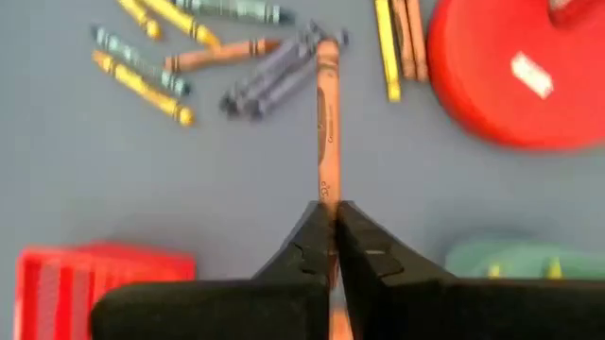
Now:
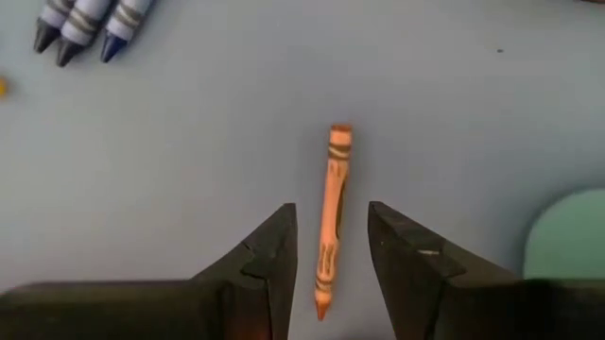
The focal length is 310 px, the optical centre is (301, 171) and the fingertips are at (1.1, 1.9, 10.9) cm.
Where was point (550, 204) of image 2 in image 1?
[461, 240]
